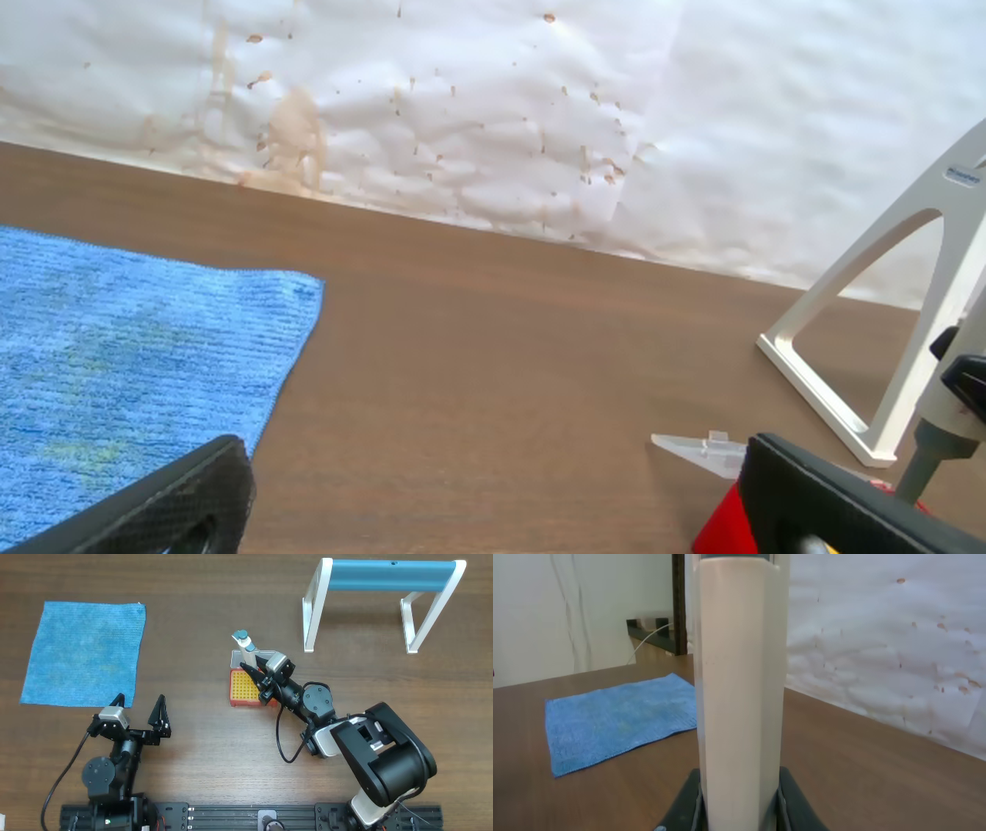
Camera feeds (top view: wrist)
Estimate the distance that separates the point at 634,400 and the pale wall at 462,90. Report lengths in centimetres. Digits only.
36.9
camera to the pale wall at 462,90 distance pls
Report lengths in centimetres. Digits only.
55.7
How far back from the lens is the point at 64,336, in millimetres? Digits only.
312
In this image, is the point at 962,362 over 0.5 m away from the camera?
No
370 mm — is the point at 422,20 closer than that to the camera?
No
